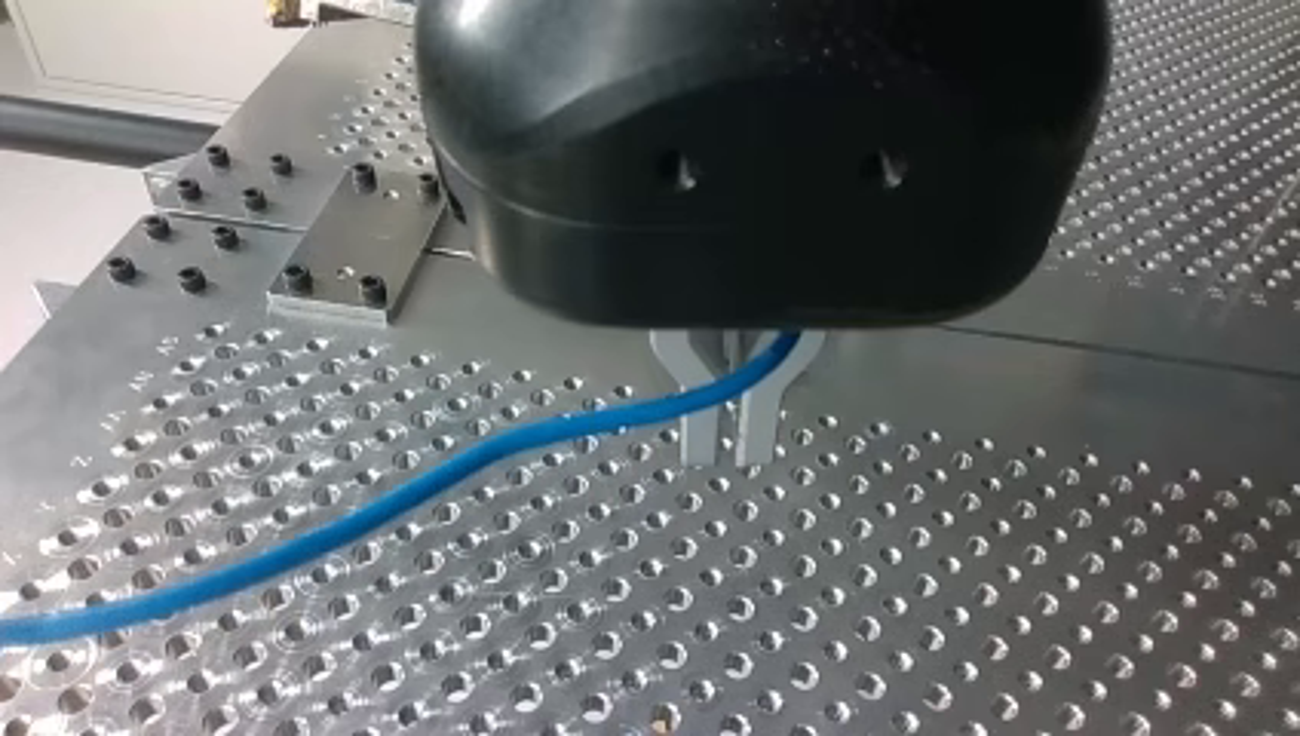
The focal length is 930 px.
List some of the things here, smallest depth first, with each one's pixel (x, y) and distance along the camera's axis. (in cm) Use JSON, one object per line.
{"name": "metal plate", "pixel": [948, 532], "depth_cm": 32.6}
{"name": "black bolt", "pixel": [372, 289], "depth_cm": 37.2}
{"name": "black bolt", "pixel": [298, 280], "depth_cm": 37.2}
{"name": "black bolt", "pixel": [118, 268], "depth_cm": 37.4}
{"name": "metal plate", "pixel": [387, 228], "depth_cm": 41.2}
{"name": "black bolt", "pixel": [363, 173], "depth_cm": 43.0}
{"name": "metal plate", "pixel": [1175, 237], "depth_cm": 47.7}
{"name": "metal plate", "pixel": [347, 93], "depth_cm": 49.9}

